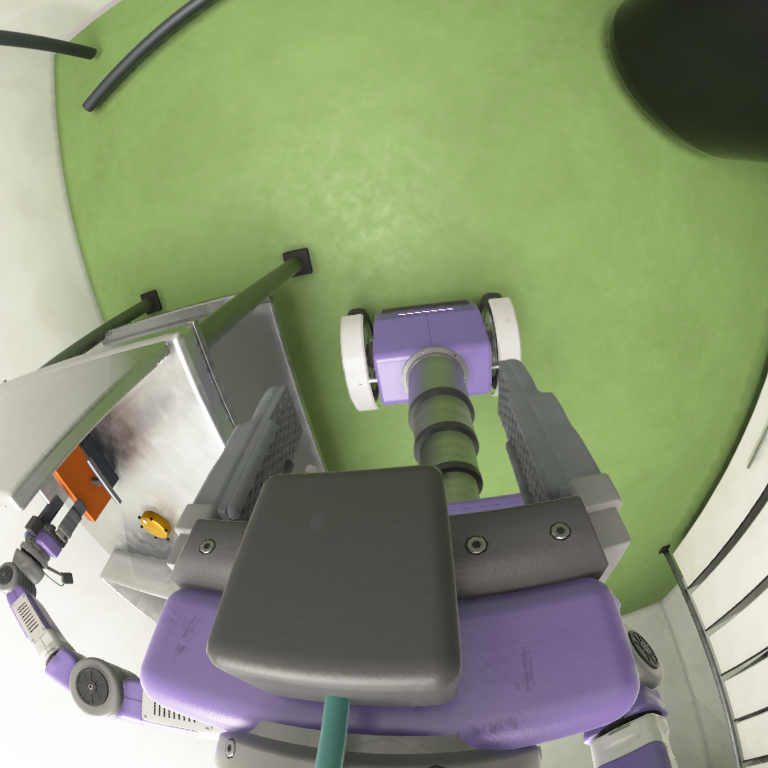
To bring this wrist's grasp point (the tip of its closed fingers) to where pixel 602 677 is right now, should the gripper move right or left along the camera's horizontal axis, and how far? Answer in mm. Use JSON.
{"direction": "right", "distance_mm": 29}

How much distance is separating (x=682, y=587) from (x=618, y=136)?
3297mm

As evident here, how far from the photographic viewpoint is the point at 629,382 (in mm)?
1401

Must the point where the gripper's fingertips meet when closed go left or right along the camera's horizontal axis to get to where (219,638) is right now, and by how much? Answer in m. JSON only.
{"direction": "left", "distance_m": 0.025}

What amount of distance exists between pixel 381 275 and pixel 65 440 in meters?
1.12

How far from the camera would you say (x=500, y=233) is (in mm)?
1123

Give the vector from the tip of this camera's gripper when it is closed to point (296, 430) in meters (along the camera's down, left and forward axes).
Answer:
(0.015, 0.046, 0.002)

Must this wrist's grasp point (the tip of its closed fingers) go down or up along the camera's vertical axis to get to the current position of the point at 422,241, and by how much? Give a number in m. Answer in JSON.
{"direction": "up", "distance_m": 0.510}

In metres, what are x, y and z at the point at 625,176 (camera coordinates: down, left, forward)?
(-0.796, -0.927, 0.945)

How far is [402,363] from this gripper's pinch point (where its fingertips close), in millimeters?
841

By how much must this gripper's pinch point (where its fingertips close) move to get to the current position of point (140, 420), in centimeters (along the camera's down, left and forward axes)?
(6.1, 45.7, 37.8)

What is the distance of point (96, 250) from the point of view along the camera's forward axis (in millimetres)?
1158

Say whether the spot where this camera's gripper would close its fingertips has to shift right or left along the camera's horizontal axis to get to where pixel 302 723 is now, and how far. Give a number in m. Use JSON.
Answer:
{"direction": "left", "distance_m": 0.017}

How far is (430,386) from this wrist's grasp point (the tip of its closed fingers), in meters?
0.68

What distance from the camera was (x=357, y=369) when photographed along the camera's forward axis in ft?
3.39

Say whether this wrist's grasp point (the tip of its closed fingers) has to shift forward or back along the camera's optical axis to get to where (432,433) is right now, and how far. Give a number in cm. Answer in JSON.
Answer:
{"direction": "forward", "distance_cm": 55.2}

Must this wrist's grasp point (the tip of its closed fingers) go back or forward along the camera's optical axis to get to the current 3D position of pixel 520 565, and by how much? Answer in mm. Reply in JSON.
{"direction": "back", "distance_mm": 102}

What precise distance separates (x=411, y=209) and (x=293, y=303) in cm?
56.7

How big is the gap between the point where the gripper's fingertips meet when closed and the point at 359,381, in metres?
0.89

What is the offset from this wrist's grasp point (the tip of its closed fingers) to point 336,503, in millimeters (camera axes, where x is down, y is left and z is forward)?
(11, 12, -108)
